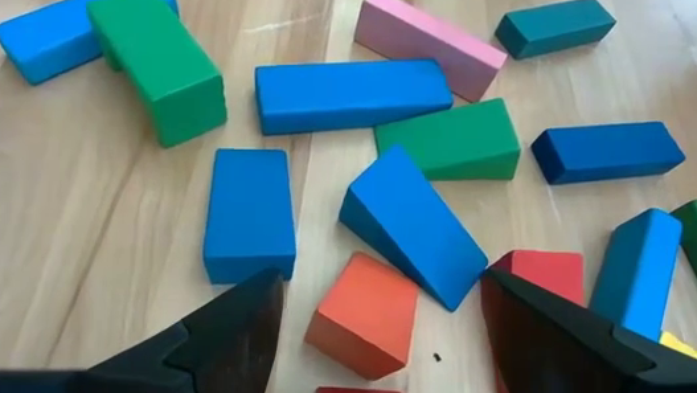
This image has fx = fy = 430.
Q1. The blue wedge at pixel (413, 228) or the orange-red block at pixel (365, 316), farther from camera?
A1. the blue wedge

Q2. Which lies at the greater depth: the point at (570, 353) or the point at (606, 155)?
A2. the point at (606, 155)

Q3. Which is further off, the point at (582, 91) or the point at (393, 69)?
A3. the point at (582, 91)

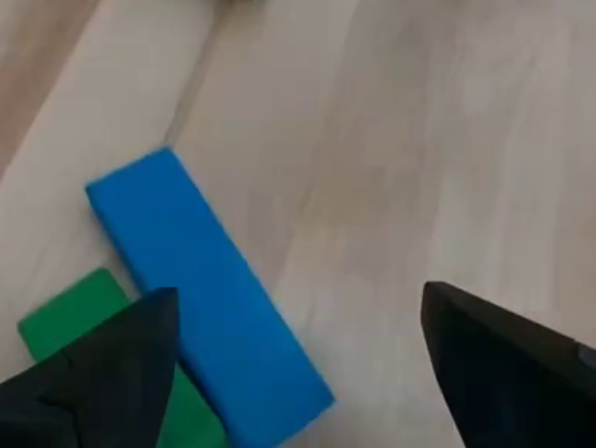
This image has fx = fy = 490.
Q4. The point at (119, 381) or the green block at pixel (79, 313), farther from camera?
A4. the green block at pixel (79, 313)

Q5. Which lies at the greater depth: the point at (284, 75) or the point at (348, 388)?
A5. the point at (284, 75)

Q6. Which is further off, the blue bar at pixel (210, 319) or the point at (569, 410)?
A6. the blue bar at pixel (210, 319)

